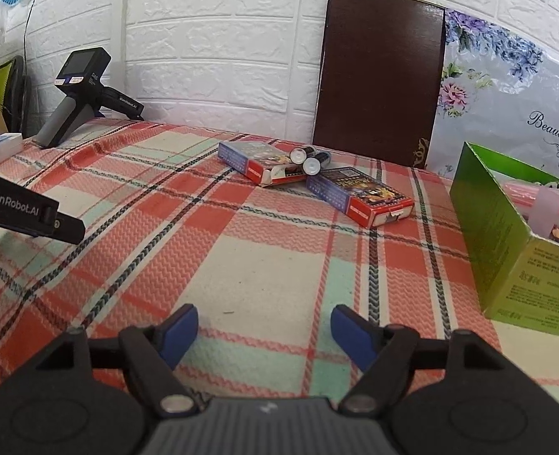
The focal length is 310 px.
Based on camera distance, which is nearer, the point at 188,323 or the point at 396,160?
the point at 188,323

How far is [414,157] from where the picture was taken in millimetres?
412

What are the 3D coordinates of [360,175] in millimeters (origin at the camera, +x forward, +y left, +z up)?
(296, -79, 51)

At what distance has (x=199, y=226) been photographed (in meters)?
0.22

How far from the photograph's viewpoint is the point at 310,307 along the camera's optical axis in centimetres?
16.3

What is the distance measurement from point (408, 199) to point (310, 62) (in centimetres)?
27.0

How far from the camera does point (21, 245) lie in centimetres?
17.4

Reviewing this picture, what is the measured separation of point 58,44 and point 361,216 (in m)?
0.72

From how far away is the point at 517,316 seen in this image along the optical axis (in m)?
0.16

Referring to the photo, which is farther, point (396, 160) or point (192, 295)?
point (396, 160)

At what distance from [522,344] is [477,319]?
4.0cm

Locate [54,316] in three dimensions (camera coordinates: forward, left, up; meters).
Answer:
(0.133, 0.124, -0.048)

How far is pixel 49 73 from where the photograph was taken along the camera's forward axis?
50.7 centimetres

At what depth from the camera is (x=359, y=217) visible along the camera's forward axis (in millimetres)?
243

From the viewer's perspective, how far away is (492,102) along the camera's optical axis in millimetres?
333

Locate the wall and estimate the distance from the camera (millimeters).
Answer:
(218, 35), 413 millimeters

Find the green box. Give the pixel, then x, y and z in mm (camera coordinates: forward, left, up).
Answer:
(511,252), at (151, -142, -14)

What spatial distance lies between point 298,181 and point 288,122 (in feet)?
0.62

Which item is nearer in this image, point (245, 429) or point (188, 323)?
point (245, 429)
